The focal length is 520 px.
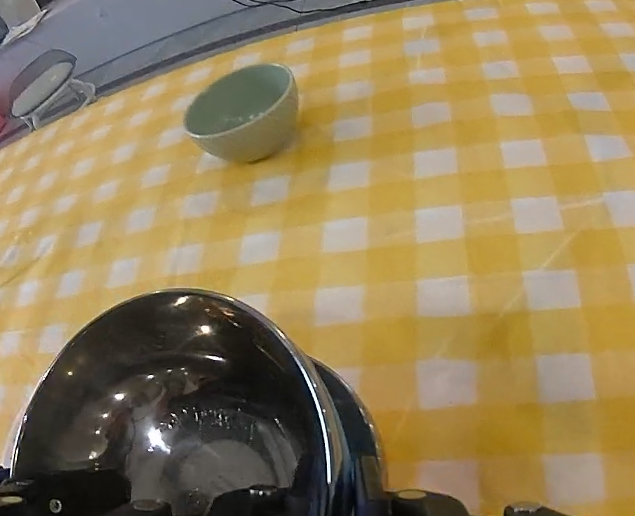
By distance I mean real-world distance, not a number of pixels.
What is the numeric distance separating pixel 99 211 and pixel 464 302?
0.366 meters

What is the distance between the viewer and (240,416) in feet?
0.589

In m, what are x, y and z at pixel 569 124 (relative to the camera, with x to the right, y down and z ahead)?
(0.190, -0.109, 0.363)

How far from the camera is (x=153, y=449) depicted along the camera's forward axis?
17.9cm

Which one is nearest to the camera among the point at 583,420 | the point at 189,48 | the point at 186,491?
the point at 186,491

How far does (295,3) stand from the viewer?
162.3 centimetres

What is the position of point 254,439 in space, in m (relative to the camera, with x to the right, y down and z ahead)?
(-0.022, 0.062, 0.174)

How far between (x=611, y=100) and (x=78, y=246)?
1.607 ft

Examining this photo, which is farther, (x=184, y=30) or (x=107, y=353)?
(x=184, y=30)

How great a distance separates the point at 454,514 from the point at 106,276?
1.327 ft

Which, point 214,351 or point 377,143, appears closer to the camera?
point 214,351

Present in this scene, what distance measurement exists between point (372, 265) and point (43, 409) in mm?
228

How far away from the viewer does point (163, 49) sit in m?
1.754

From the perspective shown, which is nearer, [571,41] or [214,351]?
[214,351]

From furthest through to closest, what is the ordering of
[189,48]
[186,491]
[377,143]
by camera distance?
[189,48] → [377,143] → [186,491]

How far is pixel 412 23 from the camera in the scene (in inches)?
20.34

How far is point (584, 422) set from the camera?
9.32 inches

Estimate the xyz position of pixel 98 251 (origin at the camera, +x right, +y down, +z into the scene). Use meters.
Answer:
(-0.201, -0.011, 0.456)

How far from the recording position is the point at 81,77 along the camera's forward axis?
1.914 m

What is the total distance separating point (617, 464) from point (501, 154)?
0.232 m

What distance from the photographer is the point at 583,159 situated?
0.339 metres

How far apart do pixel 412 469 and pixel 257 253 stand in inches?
7.64

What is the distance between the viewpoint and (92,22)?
1.739 m
